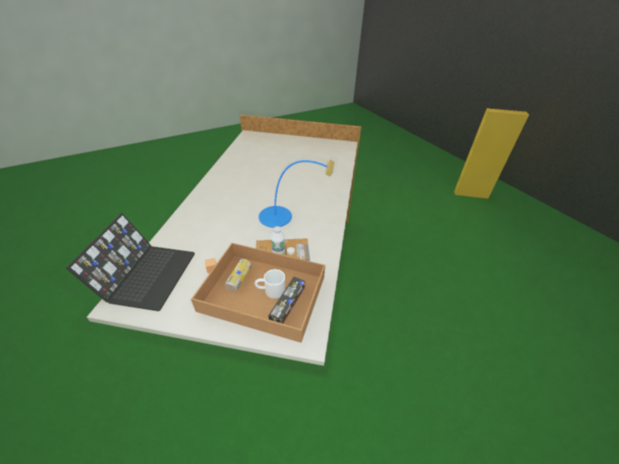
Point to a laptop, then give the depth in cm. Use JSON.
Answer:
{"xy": [129, 267], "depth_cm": 123.9}

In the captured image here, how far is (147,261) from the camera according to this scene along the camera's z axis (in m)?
1.284

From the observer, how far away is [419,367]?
1744mm

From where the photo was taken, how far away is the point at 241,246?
128.1 centimetres

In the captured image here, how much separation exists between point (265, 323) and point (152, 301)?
44.5 centimetres

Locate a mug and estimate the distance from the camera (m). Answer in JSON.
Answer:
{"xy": [273, 279], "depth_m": 1.215}

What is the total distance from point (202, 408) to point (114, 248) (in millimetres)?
918

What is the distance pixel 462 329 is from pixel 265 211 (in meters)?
1.408

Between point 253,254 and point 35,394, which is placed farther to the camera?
point 35,394

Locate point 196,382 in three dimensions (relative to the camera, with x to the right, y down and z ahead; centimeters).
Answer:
(-59.4, 79.3, 165.3)

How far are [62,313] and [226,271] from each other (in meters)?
1.416

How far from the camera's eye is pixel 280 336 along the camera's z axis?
1.055 metres

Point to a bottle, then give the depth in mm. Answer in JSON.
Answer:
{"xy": [278, 240], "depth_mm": 1298}

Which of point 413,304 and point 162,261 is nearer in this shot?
point 162,261

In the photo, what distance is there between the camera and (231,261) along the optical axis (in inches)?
51.69

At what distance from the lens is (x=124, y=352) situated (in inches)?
69.58

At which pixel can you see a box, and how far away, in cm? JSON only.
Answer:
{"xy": [287, 301], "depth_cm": 111.5}

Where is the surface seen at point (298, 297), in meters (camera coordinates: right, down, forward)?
(-0.042, 0.244, 1.170)

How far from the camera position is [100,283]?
1.120 metres

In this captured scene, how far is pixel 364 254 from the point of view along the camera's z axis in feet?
7.895
